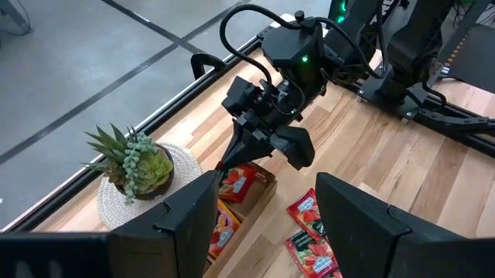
- The wooden tray at (248, 209) is the target. Which way does the potted succulent have to move in the image to reach it, right or left?
= right
- Work out the camera-relative left/right, up/down and forward/back move that takes the potted succulent at (136, 167) to the spot where the red tea sachet at (303, 211) is. Answer in meters. Use signs: + is left and up and forward.
= -0.272, -0.081, +0.042
- The potted succulent is the destination. Which way should the red strawberry sachet at (312, 253) be pushed: left or right?
= left
